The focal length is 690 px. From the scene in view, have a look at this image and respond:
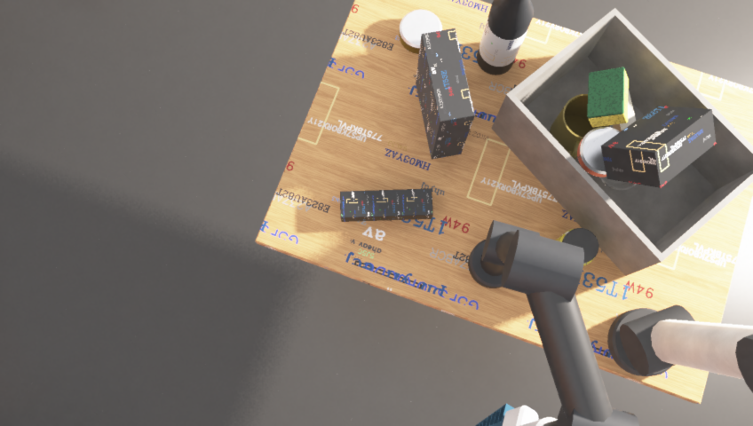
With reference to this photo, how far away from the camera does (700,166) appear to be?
1311 mm

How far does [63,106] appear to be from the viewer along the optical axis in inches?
85.41

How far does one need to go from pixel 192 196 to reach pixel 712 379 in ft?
5.32

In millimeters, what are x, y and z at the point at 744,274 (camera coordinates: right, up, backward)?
(1091, -183, -2030)

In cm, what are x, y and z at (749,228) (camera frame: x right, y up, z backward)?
(112.4, -4.7, -206.2)

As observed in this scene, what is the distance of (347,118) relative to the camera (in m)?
1.36

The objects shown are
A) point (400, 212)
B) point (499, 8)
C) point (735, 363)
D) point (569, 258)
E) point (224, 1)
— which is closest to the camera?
point (569, 258)

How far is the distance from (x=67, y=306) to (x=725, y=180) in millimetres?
1767

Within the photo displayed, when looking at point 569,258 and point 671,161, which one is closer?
point 569,258

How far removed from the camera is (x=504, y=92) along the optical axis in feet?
4.50

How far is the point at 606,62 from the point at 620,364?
1.892 ft

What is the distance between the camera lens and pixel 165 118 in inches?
84.94

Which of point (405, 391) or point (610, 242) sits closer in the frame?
point (610, 242)

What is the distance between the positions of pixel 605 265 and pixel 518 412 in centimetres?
46.4

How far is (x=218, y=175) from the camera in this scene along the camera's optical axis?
6.935ft

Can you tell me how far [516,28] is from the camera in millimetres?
1196

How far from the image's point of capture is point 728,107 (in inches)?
53.51
